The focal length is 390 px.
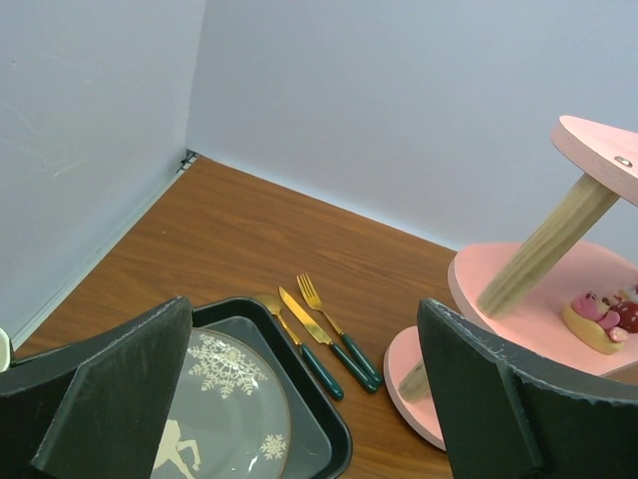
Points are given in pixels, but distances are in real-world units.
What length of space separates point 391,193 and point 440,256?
16.2 cm

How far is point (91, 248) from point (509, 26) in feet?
2.276

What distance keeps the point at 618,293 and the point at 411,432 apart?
0.302m

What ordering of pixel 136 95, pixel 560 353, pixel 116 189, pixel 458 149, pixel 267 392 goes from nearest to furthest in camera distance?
pixel 560 353
pixel 267 392
pixel 136 95
pixel 116 189
pixel 458 149

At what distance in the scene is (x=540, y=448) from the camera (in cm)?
6.8

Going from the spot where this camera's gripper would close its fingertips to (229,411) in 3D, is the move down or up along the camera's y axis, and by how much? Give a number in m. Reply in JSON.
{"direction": "down", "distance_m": 0.150}

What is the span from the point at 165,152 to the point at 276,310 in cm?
38.6

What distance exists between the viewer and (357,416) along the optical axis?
1.499ft

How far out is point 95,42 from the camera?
41.0 centimetres

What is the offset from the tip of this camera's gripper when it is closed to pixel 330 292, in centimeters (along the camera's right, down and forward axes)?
(1.6, 5.3, 45.1)

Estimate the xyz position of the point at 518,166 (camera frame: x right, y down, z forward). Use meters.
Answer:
(0.360, -0.143, 0.720)

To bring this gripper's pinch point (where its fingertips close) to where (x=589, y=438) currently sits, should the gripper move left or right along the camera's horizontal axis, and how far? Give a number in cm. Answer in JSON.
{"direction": "right", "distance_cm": 4.7}

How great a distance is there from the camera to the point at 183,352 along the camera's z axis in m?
0.139

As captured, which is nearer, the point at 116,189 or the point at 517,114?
the point at 116,189

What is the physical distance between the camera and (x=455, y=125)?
692mm

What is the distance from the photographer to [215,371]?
0.426 m

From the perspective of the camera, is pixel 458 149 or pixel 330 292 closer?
pixel 330 292

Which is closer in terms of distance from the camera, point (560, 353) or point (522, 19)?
point (560, 353)

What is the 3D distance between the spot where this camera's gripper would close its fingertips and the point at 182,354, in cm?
4.7

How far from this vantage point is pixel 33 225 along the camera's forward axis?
0.419 m

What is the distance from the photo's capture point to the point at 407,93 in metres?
0.672

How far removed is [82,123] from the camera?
43.8 cm

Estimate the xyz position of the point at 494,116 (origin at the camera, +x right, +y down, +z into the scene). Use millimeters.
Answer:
(296, -220, 674)

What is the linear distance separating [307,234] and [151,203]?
0.263 m

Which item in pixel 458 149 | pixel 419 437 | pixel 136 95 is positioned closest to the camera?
pixel 419 437

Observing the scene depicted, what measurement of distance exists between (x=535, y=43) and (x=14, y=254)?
0.761m

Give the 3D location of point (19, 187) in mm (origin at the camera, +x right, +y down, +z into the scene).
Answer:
(-302, -55, 379)
